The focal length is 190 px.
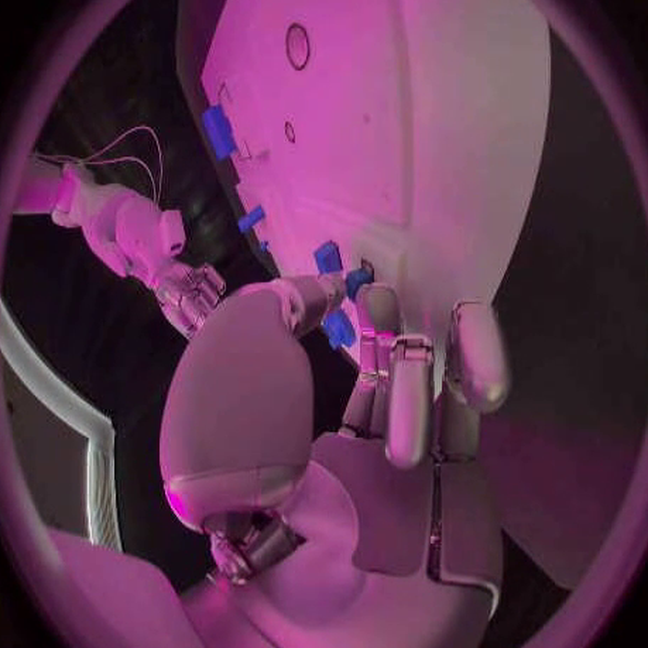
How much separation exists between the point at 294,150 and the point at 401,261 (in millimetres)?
102

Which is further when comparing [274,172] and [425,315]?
[274,172]

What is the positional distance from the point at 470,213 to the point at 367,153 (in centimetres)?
5.4

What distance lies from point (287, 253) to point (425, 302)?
0.683 ft

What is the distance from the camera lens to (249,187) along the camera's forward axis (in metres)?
0.253

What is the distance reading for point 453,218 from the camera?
71 mm

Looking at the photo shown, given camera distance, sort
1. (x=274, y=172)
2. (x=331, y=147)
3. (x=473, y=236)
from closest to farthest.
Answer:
(x=473, y=236)
(x=331, y=147)
(x=274, y=172)

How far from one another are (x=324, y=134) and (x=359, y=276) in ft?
0.246

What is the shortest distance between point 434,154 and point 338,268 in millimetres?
101

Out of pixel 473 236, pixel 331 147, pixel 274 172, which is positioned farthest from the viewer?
pixel 274 172

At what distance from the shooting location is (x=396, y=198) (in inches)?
3.26

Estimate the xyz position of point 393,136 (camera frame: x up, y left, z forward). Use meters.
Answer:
(0.066, -0.030, 0.065)

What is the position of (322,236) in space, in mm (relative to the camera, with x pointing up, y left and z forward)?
(62, 2, 164)

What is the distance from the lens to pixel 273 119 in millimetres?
116

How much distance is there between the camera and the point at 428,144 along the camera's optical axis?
0.199 feet

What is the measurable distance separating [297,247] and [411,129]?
0.180m

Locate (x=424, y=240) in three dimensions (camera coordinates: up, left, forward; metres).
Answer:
(0.036, -0.054, 0.091)

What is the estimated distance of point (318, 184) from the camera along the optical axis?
124mm

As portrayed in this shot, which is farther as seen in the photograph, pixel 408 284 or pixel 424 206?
pixel 408 284

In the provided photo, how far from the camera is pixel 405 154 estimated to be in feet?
0.227

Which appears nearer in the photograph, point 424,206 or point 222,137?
point 424,206

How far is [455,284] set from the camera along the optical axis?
0.292 ft

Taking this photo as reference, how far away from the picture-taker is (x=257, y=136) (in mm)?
142
